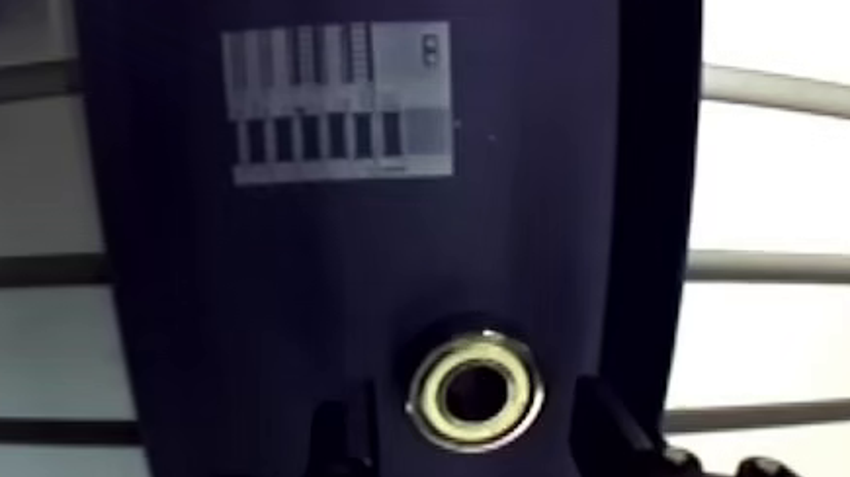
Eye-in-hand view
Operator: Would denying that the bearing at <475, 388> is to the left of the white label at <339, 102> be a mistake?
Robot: No.
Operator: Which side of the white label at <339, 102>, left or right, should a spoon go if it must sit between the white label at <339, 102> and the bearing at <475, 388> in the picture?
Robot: Right.
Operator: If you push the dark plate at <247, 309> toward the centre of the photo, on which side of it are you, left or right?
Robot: Left.
